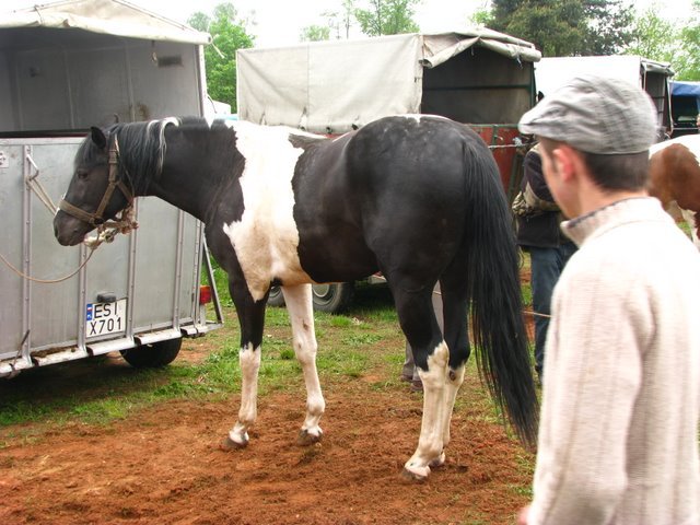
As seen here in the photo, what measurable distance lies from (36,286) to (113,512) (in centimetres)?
202

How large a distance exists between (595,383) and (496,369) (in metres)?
2.78

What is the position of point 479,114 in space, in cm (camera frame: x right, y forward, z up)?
(190, 1094, 218)

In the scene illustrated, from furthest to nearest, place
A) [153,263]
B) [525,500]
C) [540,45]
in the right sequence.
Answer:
1. [540,45]
2. [153,263]
3. [525,500]

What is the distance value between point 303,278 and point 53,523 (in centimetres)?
189

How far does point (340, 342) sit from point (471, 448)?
303cm

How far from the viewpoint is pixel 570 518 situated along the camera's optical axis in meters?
1.23

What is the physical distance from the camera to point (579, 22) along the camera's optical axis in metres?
30.8

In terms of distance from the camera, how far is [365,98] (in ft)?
29.9

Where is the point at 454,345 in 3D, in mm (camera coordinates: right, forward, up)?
(602, 4293, -476)

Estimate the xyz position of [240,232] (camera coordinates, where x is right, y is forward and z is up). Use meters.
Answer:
(-0.66, 4.49, 0.18)

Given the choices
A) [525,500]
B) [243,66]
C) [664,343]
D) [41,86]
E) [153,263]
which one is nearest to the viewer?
[664,343]

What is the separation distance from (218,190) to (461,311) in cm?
170

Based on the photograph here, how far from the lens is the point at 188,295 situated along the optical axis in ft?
20.4

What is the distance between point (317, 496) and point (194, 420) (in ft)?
5.31

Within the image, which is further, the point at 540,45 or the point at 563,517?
the point at 540,45

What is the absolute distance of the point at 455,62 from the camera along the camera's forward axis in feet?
35.3

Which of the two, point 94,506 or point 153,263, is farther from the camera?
point 153,263

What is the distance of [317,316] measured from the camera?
28.0 ft

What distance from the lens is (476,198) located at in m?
3.85

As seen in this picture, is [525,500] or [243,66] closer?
[525,500]

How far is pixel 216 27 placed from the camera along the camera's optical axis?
42062 millimetres

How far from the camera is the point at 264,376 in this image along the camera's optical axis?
20.4 ft
